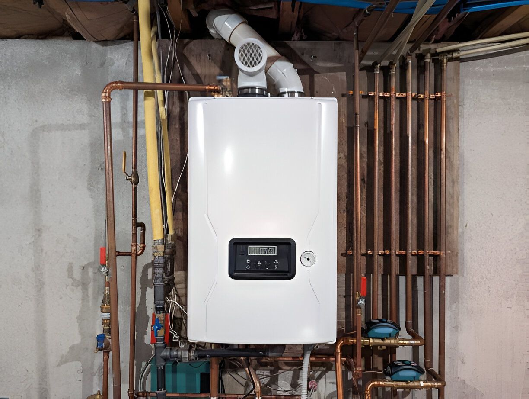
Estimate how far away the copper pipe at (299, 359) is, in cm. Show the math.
Edge pixels: (256, 358), (335, 358)
True span ≈ 29.8 cm
Span in the image = 335 - 256 = 79 px
Focal length ≈ 350 px
Distance = focal length · true span / span in the image = 350 · 29.8 / 79 = 132.0 cm
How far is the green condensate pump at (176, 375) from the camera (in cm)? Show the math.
Edge pixels: (150, 375), (209, 377)
True span ≈ 23.6 cm
Span in the image = √((209 - 150)² + (377 - 375)²) = 59 px
Distance = focal length · true span / span in the image = 350 · 23.6 / 59 = 140.0 cm
